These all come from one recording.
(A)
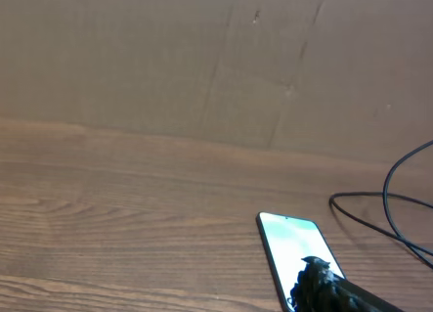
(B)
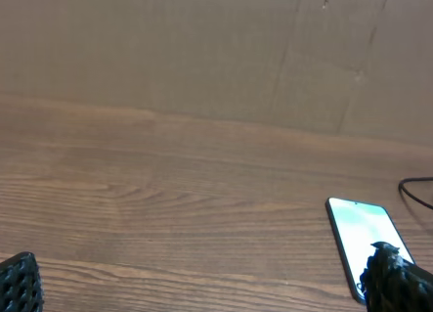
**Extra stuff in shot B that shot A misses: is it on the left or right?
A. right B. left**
B

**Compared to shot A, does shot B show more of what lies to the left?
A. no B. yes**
B

